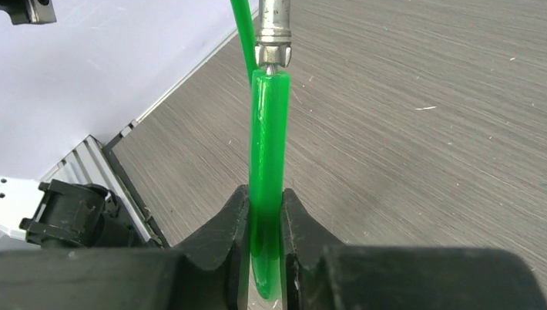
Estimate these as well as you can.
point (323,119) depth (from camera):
49cm
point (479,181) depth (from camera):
36cm
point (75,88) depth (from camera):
64cm
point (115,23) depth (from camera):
62cm
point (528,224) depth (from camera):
32cm
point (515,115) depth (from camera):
38cm
